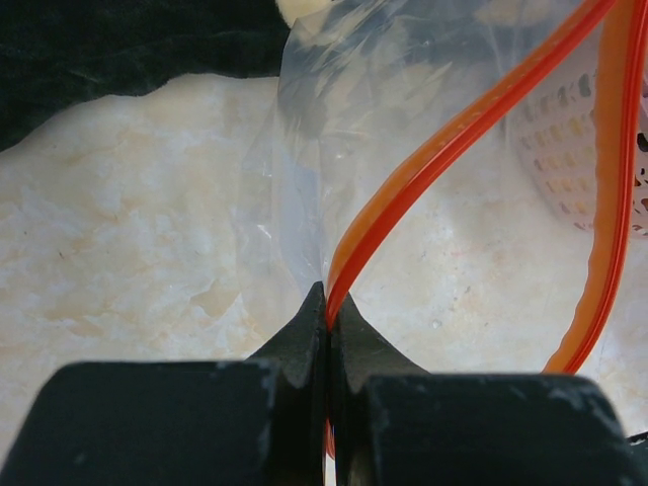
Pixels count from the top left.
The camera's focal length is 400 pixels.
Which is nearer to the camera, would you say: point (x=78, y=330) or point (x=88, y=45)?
Point (x=88, y=45)
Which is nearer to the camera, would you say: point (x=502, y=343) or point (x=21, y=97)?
Point (x=21, y=97)
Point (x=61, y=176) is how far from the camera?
0.334 m
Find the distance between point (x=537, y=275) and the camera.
0.371 m
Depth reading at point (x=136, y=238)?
0.341 m
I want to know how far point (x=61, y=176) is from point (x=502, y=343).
0.421 m
